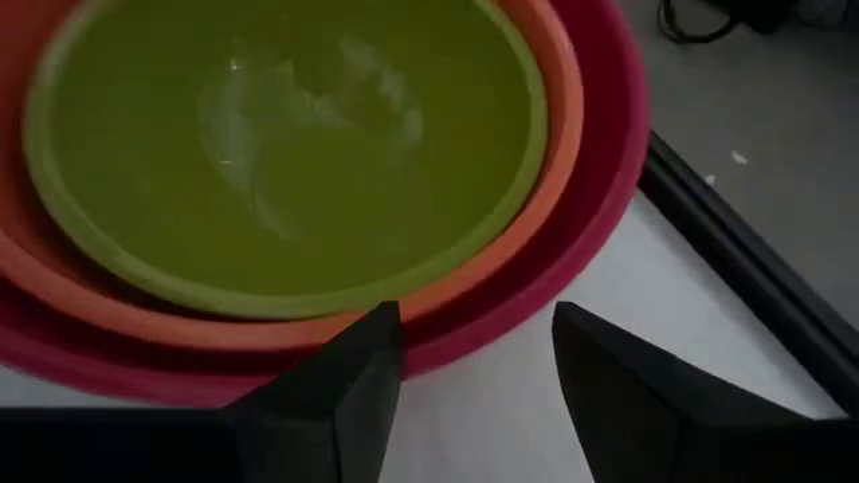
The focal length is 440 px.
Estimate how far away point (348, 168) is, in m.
0.196
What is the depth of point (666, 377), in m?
0.067
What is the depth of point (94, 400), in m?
0.189
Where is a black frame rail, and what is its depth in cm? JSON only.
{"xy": [752, 270], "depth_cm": 24.6}
